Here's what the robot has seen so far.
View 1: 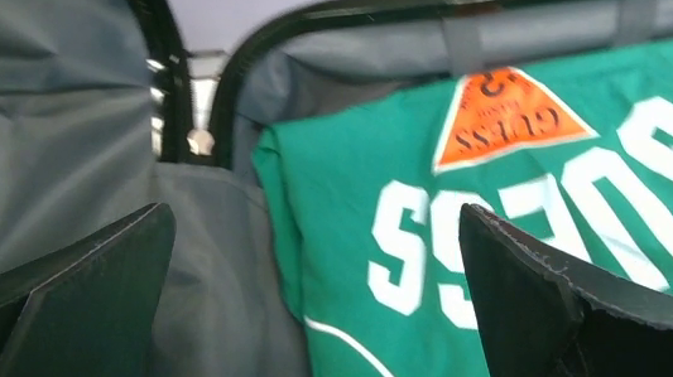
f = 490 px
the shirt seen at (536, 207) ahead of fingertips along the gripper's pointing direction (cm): 8.0
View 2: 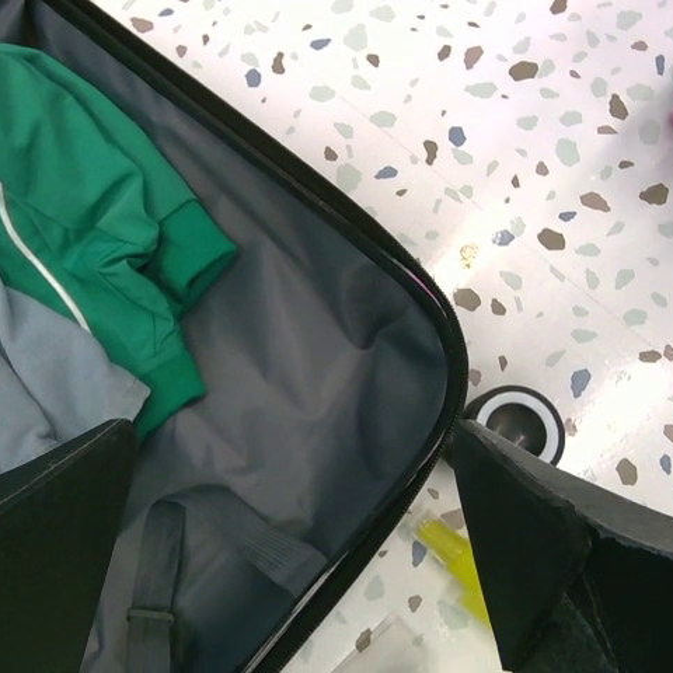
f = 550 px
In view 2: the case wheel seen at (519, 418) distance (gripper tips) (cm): 19.2
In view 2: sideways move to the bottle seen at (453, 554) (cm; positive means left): -8.4
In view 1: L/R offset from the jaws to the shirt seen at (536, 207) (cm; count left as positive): -12.4
